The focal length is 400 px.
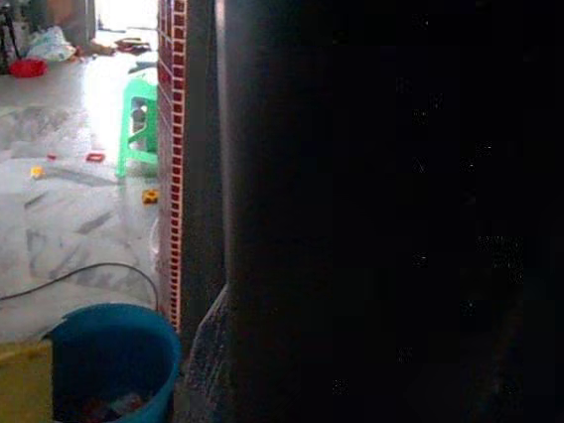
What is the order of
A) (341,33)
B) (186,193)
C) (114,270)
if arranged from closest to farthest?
(341,33) < (186,193) < (114,270)

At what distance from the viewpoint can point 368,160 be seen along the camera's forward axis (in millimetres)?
69

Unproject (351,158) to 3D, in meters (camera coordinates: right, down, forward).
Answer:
(0.012, -0.009, 0.070)

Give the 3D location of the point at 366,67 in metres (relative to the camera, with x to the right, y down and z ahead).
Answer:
(0.013, -0.022, 0.062)

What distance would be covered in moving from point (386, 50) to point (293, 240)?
3.7cm

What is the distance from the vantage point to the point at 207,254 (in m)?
0.804

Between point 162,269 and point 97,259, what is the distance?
1.433 feet

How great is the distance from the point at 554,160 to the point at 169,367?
815 millimetres

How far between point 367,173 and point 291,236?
1.9 centimetres

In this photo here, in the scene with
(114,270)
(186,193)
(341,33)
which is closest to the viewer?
(341,33)

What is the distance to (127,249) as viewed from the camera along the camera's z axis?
1292 mm

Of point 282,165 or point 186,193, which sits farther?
point 186,193

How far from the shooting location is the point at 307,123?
0.224 feet

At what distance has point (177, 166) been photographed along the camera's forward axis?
27.44 inches

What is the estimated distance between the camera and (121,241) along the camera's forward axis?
4.333ft

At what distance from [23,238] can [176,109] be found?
3.097 ft

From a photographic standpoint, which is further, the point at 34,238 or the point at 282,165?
the point at 34,238

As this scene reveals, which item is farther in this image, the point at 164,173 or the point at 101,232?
the point at 101,232

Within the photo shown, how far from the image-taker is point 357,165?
0.230 ft

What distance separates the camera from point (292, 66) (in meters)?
0.064

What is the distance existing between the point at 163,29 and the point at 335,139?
70.4 centimetres

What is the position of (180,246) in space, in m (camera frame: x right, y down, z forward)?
(-0.197, 0.069, 0.778)

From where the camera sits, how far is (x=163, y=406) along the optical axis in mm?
653
